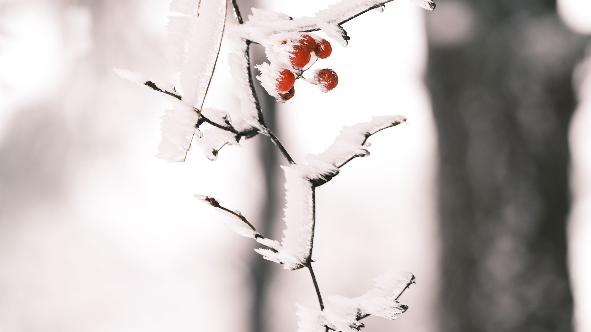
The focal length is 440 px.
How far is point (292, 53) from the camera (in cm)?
14.9
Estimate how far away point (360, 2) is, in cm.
14.4
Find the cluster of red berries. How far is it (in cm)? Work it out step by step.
Position in the image: (300, 62)
Opposite edges: (279, 95), (325, 39)
Span in the image = √((325 - 279)² + (95 - 39)²) = 72 px
Physical span ≈ 2.6 cm
Distance = focal length × physical span / span in the image = 440 × 2.6 / 72 = 15.9 cm
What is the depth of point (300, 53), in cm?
15.1
